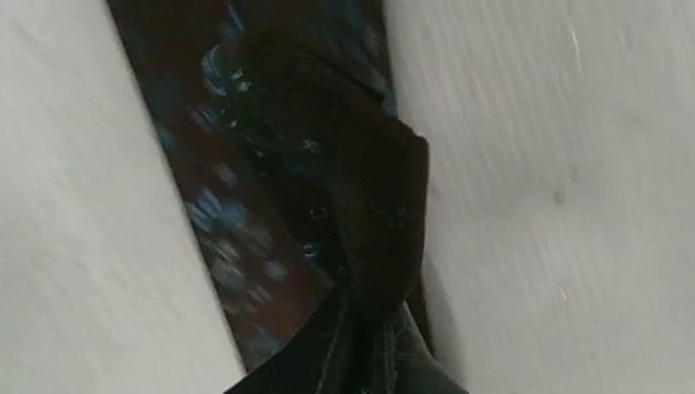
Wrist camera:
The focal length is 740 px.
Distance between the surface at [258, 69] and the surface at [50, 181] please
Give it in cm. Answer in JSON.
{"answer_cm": 10.2}
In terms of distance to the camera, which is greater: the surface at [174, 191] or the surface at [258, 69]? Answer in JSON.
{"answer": "surface at [174, 191]"}
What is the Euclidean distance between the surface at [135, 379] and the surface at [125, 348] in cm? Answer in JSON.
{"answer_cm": 1.0}
